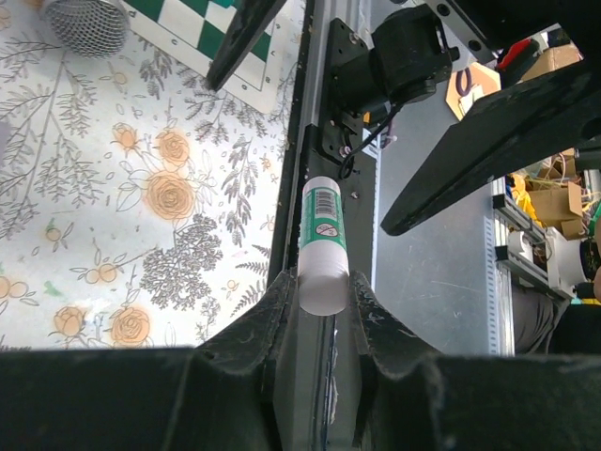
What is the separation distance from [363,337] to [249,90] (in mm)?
368

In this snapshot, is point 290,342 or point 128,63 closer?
point 290,342

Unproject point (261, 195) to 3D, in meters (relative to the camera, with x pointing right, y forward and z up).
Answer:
(-0.037, 0.400, 0.029)

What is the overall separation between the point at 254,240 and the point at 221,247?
0.037m

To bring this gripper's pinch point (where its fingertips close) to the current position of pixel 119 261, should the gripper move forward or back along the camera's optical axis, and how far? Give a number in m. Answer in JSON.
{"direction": "forward", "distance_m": 0.151}

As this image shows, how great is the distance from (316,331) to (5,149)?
26.2cm

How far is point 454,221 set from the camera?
667mm

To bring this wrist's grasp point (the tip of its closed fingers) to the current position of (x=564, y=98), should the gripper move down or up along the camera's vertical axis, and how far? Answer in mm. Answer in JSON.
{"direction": "up", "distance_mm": 60}

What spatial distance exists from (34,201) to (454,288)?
0.566 m

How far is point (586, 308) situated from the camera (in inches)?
35.76

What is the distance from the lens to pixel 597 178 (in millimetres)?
3374

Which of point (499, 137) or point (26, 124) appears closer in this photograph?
point (499, 137)

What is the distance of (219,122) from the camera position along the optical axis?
38.0 cm

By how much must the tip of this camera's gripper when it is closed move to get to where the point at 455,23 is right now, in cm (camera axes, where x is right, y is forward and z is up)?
(5.6, 1.5, 10.4)

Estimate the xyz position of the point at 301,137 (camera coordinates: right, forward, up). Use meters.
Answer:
(0.003, 0.457, 0.099)

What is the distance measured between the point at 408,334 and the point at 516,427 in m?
0.055

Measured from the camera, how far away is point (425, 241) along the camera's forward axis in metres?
0.594

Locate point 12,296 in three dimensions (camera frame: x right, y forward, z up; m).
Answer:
(-0.174, 0.255, -0.043)

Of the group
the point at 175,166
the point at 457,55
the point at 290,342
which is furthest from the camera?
the point at 457,55

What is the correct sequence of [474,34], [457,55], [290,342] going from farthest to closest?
[457,55]
[474,34]
[290,342]

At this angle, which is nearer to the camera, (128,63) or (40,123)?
(40,123)

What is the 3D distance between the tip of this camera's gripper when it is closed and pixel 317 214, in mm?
37

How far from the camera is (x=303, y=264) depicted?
14.9 centimetres

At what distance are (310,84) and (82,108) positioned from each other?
25.6cm

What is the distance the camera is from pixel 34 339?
25.8 cm

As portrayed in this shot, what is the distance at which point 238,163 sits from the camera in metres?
0.387

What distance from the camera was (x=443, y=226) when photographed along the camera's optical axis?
640 millimetres
